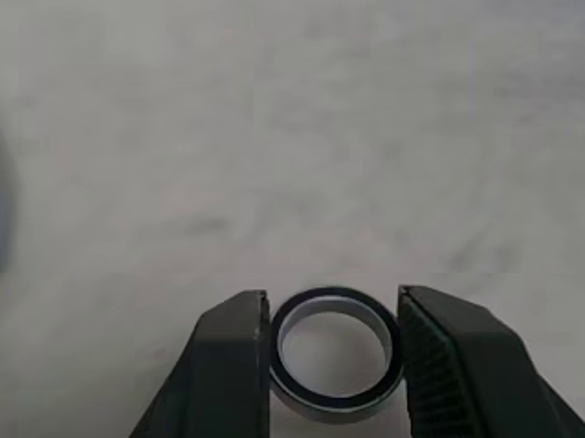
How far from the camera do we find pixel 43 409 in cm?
10.3

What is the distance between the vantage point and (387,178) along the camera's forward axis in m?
0.13

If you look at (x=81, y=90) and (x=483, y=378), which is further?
(x=81, y=90)

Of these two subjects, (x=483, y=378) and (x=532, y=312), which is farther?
(x=532, y=312)

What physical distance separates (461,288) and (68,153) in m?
0.07

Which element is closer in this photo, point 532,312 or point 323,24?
point 532,312

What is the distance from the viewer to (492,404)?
0.07 m

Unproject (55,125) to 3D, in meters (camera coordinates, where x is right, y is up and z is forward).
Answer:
(-0.046, 0.018, 0.139)

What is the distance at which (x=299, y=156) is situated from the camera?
0.448ft

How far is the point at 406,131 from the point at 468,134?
1.2 centimetres

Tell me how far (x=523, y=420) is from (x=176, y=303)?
62 mm

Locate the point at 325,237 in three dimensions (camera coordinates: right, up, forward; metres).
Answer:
(0.006, -0.003, 0.124)

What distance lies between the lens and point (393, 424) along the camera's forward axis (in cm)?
10.5

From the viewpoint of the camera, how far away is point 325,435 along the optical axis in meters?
0.10

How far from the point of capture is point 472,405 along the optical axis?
0.228 ft

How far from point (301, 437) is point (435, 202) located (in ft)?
0.17

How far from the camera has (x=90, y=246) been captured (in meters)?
0.12
